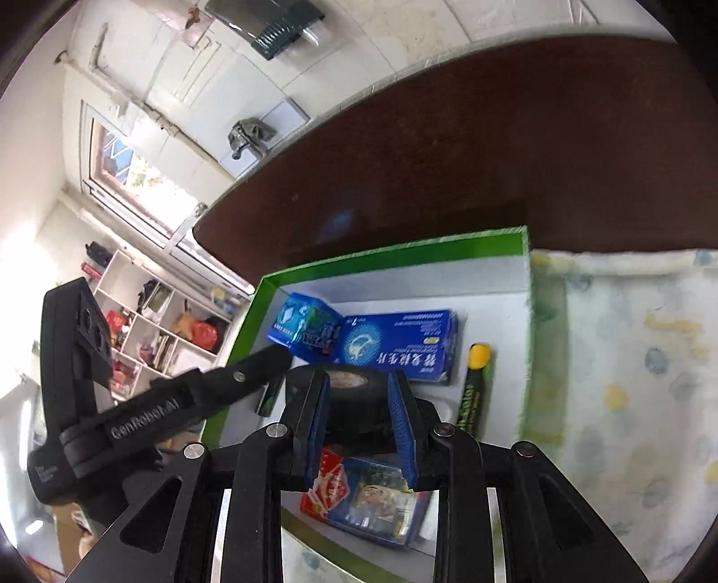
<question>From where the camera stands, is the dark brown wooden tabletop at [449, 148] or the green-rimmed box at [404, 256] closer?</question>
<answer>The dark brown wooden tabletop.</answer>
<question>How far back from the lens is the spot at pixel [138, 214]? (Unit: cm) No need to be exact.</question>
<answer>147 centimeters or so.</answer>
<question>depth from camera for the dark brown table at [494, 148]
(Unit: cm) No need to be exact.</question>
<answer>The depth is 15 centimeters.</answer>
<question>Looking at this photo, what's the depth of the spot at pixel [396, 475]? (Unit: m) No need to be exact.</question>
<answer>Around 0.17 meters.</answer>
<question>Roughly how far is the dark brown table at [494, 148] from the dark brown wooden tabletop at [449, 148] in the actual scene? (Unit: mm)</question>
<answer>Best guess: 31 millimeters.</answer>
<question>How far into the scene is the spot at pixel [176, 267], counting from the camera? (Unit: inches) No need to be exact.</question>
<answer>Approximately 69 inches.</answer>
